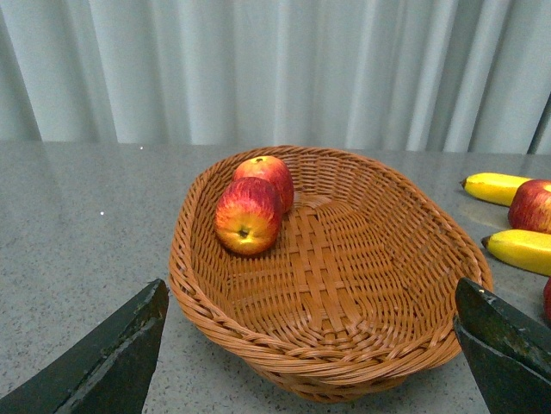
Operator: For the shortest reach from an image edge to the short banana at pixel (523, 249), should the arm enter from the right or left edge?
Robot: right
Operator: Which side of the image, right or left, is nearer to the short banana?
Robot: right
